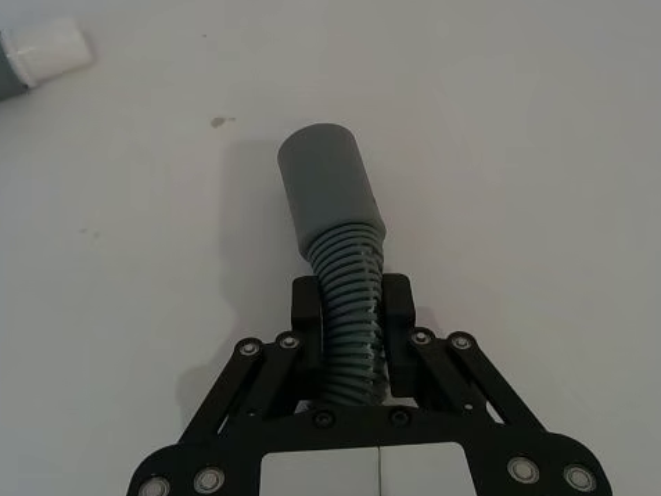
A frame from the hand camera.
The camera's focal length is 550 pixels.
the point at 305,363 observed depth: 148 mm.
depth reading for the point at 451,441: 111 mm.
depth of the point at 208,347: 163 mm.
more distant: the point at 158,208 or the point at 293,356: The point at 158,208.
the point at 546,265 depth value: 168 mm.
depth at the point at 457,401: 129 mm.
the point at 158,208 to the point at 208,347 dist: 50 mm.
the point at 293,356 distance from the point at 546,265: 83 mm.
